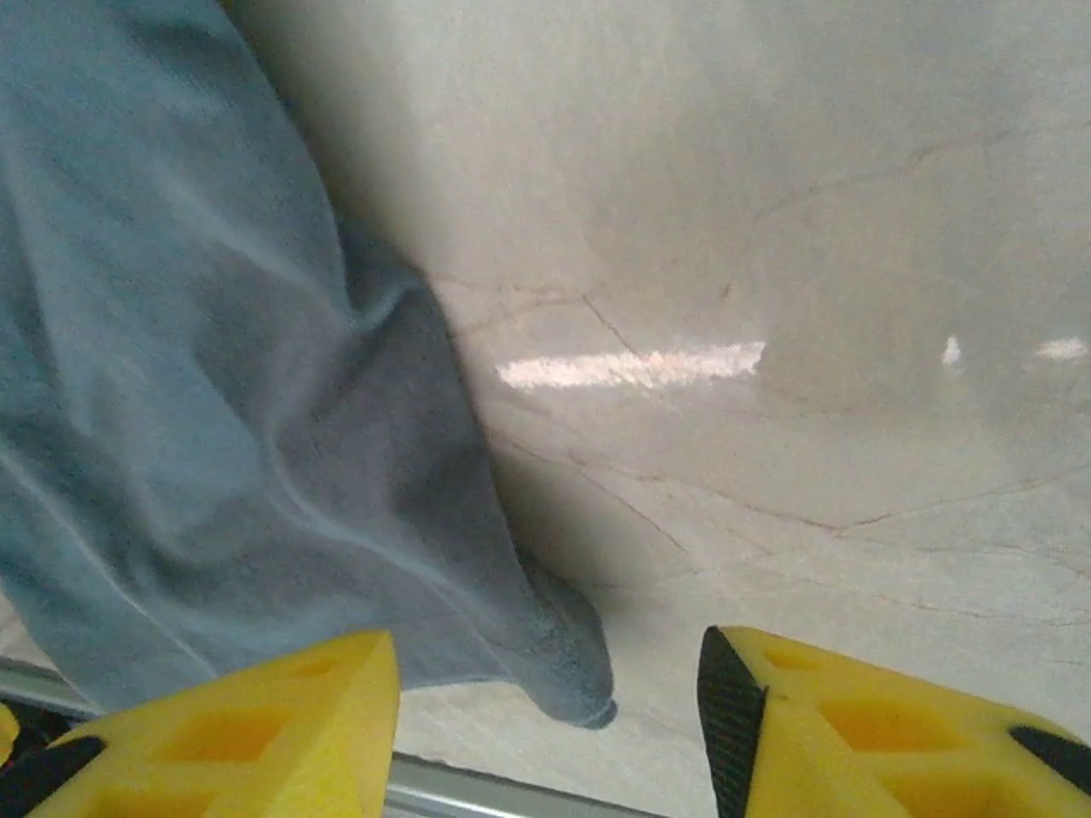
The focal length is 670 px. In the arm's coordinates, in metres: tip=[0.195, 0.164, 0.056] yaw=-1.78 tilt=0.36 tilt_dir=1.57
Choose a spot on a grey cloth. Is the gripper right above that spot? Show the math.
Grey cloth: pixel (244, 460)
Spot straight below the gripper: (631, 471)
Error right in the picture ≈ -0.085 m
Error up in the picture ≈ -0.008 m
Picture right, in the arm's axes = (cos(yaw), sin(yaw)) = (cos(-1.78), sin(-1.78)) = (-0.208, -0.978)
Picture up, in the arm's axes = (-sin(yaw), cos(yaw)) = (0.978, -0.208)
Move = error right * picture right + error up * picture up = -0.085 * (-0.208, -0.978) + (-0.008) * (0.978, -0.208) = (0.010, 0.085) m
New position = tip + move = (0.195, 0.164) + (0.010, 0.085) = (0.205, 0.249) m
Distance to move = sqrt(0.010^2 + 0.085^2) = 0.086 m
Lined up (within 0.02 m)? 0.086 >= 0.02, so no
